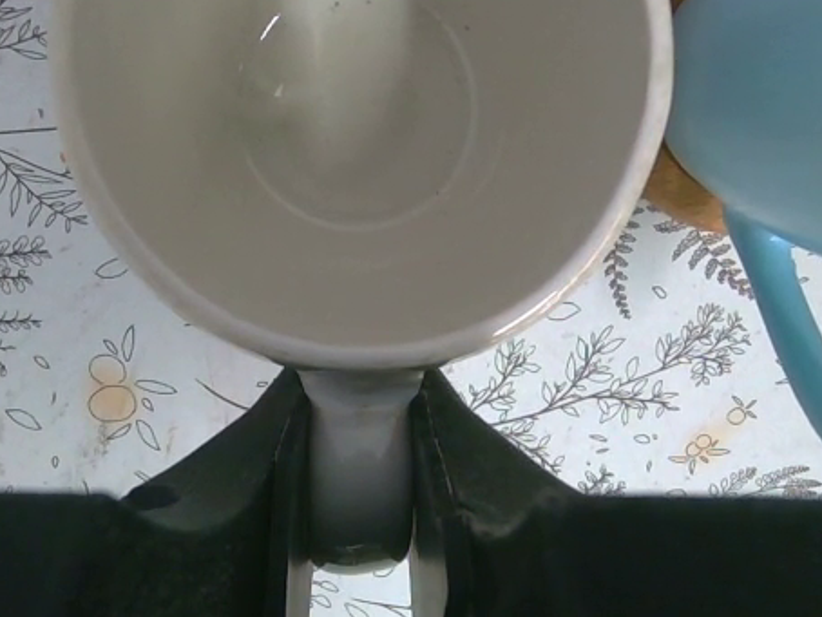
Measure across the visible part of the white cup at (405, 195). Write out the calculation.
Real span ~ 7.3 cm
Edges: (82, 195), (638, 195)
Apparent span = 638 - 82 = 556 px
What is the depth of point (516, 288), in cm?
10.2
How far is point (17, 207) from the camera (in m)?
0.178
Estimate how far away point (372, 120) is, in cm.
14.1
